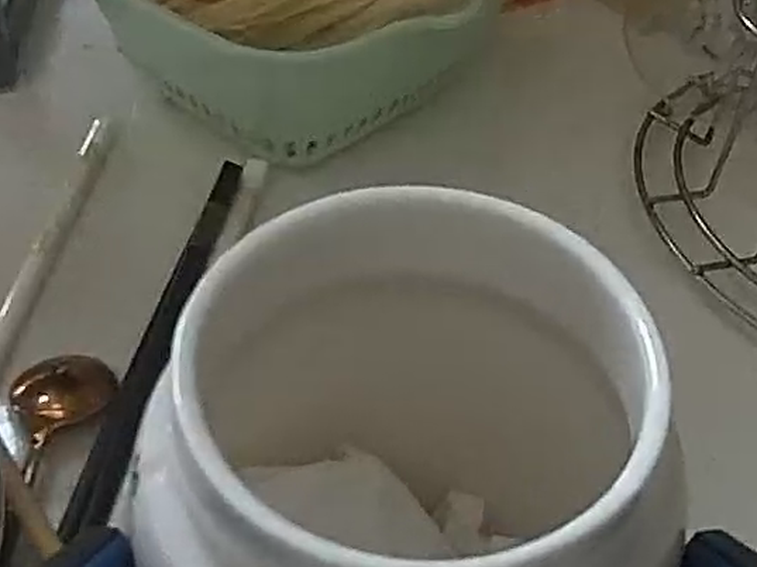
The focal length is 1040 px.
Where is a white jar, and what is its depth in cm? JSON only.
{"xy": [453, 334], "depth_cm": 15.7}
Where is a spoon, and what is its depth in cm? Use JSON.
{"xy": [61, 392], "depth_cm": 27.9}
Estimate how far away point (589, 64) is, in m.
0.41
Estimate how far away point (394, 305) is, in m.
0.15
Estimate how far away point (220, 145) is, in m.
0.36
